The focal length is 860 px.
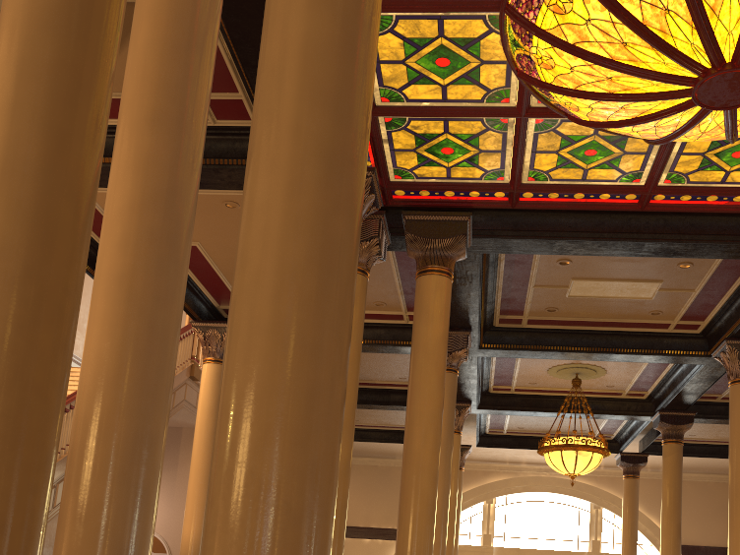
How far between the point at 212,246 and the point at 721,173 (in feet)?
18.5

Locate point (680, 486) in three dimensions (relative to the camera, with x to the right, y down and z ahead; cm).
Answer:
(549, 361, 1443)

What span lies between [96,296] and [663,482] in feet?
43.7

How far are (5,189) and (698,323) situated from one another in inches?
413

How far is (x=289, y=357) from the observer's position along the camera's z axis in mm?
2252

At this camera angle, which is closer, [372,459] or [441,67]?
[441,67]

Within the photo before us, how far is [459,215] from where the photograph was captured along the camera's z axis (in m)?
8.37

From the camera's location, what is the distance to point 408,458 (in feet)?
25.4

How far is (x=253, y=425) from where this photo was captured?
86.3 inches

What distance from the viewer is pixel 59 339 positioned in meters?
2.50

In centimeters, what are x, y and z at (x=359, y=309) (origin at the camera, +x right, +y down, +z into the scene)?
(-10, 31, 837)

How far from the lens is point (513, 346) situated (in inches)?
483

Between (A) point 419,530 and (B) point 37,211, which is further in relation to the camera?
(A) point 419,530

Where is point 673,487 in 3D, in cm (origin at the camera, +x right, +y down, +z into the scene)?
(536, 361, 1440)

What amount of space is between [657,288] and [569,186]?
2902mm

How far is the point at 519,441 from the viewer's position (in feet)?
62.7

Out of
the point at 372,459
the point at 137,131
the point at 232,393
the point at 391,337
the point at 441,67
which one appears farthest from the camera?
the point at 372,459

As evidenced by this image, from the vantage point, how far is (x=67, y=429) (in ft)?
39.0

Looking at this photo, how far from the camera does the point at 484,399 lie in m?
15.8

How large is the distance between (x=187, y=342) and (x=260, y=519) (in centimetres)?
1494

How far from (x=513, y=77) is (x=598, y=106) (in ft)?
2.57

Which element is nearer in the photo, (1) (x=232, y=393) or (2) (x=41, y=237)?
(1) (x=232, y=393)

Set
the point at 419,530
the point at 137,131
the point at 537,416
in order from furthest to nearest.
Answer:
the point at 537,416 > the point at 419,530 > the point at 137,131
